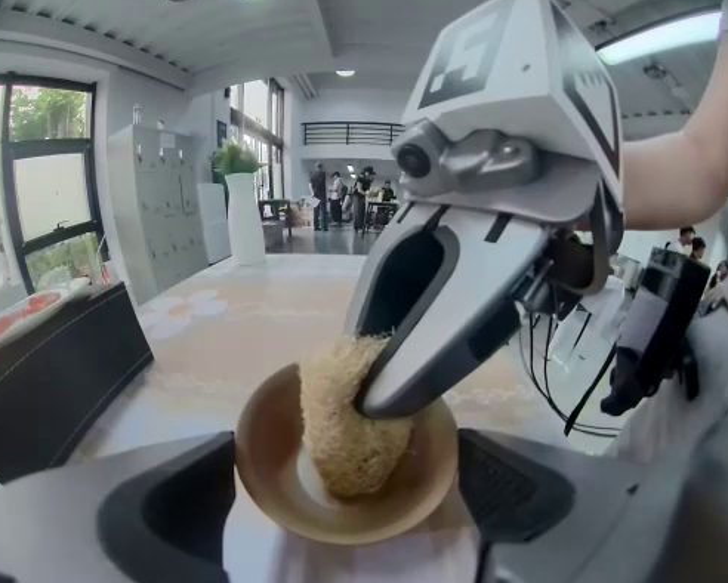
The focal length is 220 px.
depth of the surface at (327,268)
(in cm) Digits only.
52.5
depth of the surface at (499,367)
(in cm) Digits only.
20.9
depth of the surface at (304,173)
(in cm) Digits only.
509.6
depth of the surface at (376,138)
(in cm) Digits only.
485.8
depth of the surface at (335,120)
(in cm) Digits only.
470.8
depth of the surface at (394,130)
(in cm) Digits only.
476.5
